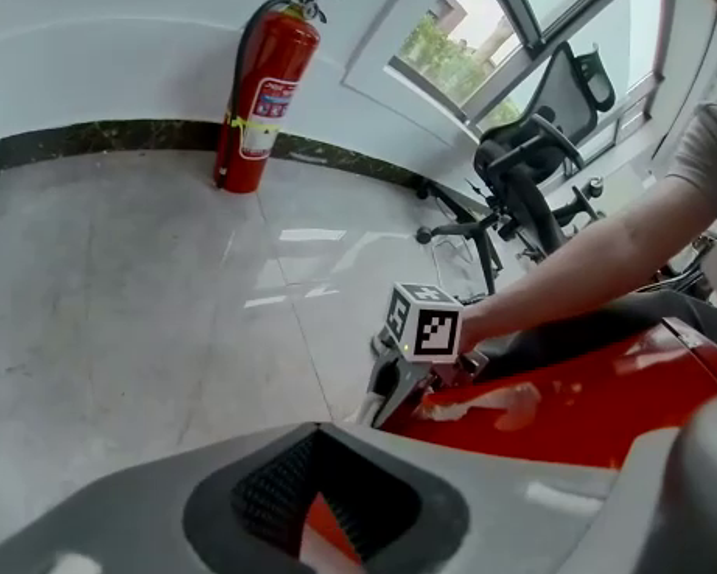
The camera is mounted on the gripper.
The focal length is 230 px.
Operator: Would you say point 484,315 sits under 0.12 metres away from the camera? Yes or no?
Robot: no
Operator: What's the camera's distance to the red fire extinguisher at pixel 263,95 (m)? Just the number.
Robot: 0.359
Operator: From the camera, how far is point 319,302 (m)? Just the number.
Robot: 0.544
